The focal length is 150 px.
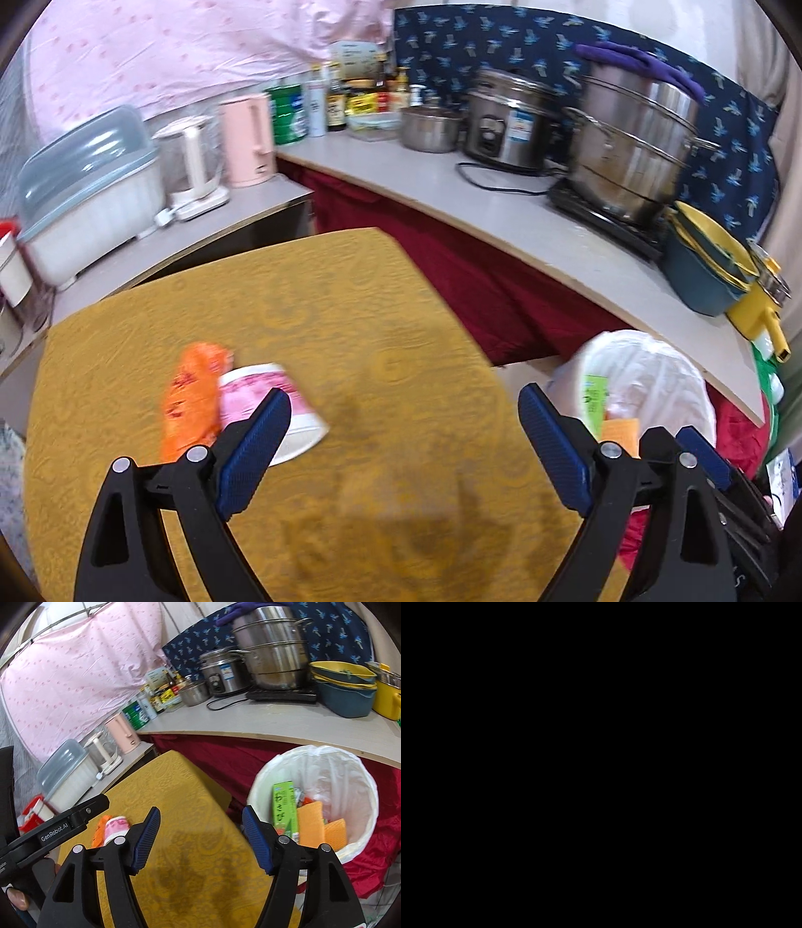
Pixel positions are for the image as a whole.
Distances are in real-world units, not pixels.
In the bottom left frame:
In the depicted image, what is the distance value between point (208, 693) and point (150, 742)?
18.98 inches

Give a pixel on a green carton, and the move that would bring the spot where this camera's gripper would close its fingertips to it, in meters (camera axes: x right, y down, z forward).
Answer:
(284,807), offset (0.174, 0.041, 0.159)

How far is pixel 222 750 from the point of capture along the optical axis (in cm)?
67.7

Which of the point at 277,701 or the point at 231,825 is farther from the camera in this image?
the point at 277,701

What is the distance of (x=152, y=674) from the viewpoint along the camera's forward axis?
104.5cm

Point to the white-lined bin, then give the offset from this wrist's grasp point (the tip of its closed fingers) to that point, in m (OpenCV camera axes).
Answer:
(313,757), offset (0.243, -0.064, 0.146)

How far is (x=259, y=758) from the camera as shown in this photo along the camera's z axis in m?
0.564

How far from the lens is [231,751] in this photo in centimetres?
64.8

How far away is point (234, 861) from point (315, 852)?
16.8cm

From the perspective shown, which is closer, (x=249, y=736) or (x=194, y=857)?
(x=194, y=857)

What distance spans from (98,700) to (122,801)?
0.807 metres

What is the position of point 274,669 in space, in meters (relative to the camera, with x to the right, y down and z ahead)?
(0.240, -0.332, 0.391)

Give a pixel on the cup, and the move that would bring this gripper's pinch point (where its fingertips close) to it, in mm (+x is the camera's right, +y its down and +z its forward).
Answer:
[116, 826], offset (-200, 94, 178)

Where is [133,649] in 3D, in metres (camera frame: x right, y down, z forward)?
(-0.513, -0.917, 0.827)

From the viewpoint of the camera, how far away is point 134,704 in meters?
0.918

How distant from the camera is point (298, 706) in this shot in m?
0.405

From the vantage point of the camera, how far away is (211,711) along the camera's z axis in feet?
2.118

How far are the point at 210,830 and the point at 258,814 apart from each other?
0.290 feet

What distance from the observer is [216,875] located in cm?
19.5
